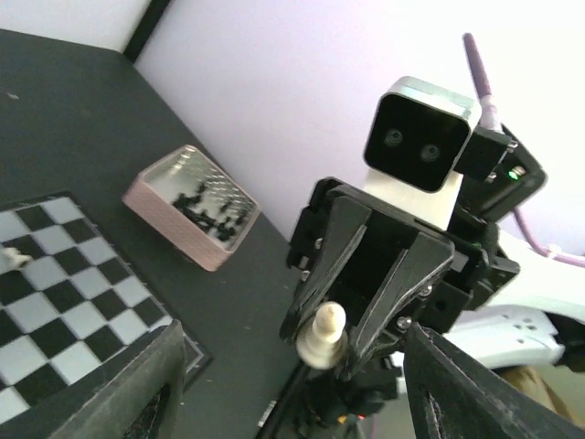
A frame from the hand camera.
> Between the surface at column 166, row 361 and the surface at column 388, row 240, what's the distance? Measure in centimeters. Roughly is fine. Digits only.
13
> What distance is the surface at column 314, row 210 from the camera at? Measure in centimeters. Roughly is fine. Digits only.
21
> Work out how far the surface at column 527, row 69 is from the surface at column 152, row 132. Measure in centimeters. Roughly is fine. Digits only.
66
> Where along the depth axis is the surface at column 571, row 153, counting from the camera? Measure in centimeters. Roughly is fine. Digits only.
59
